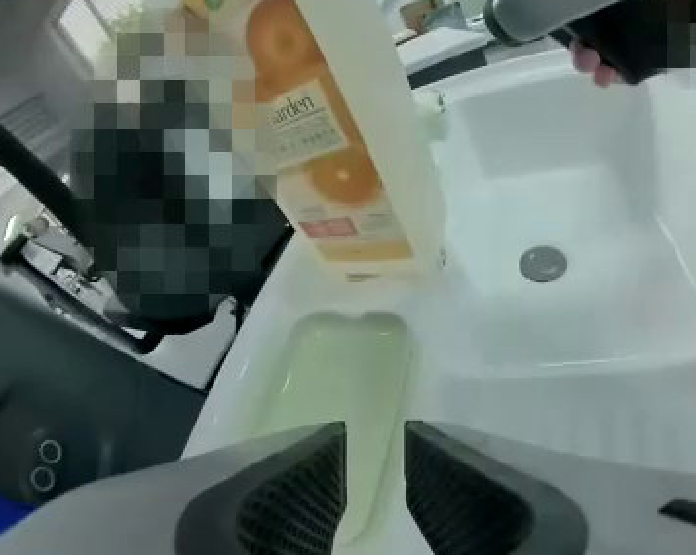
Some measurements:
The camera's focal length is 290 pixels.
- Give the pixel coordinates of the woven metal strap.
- not in frame
